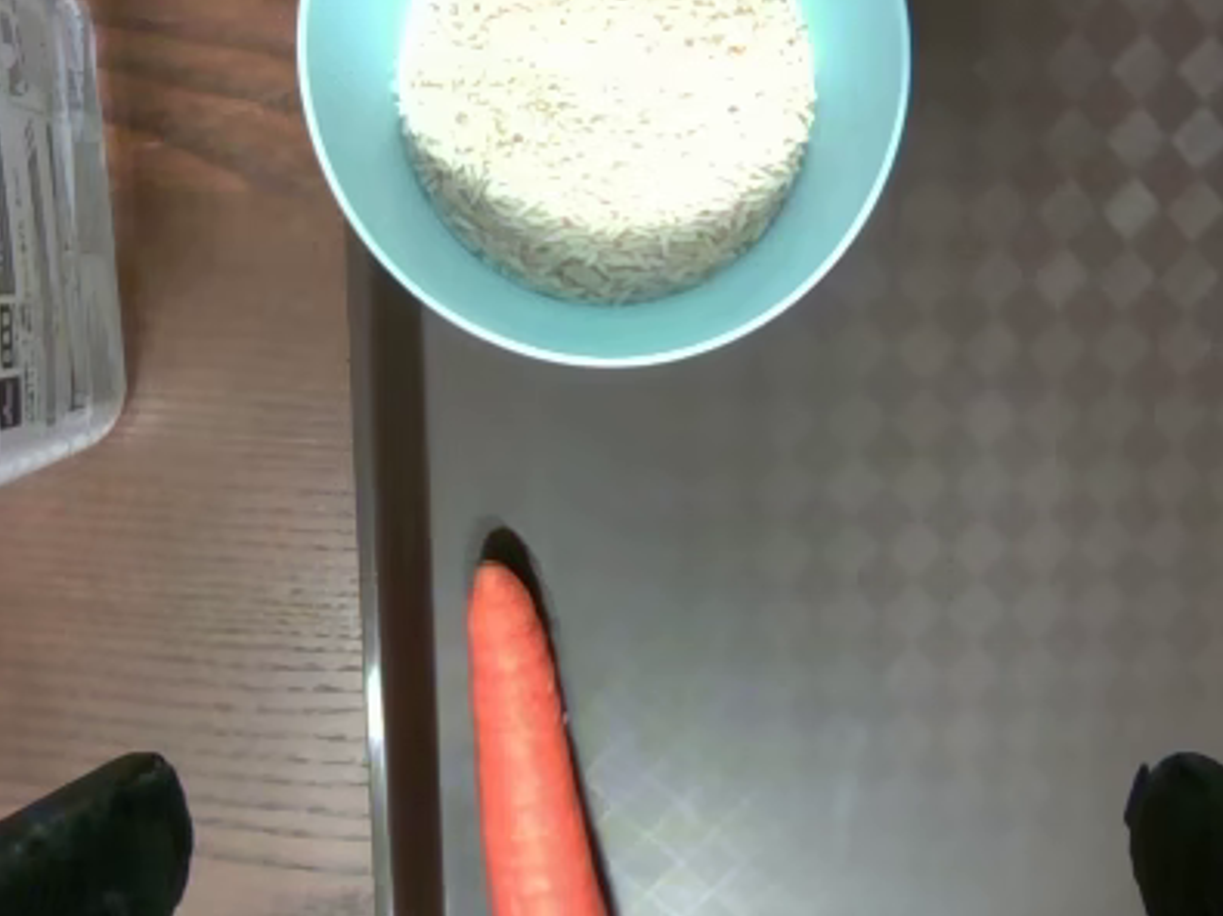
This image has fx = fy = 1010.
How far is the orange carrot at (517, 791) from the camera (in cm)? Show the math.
Real size ≈ 2.3 cm
Edge pixels: (482, 798), (573, 781)
Size in pixels = √((573 - 482)² + (798 - 781)²) = 93 px
Depth = focal length · real size / size in pixels = 1010 · 2.3 / 93 = 25.0 cm
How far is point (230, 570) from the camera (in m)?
0.26
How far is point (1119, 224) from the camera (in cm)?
25.8
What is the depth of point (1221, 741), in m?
0.28
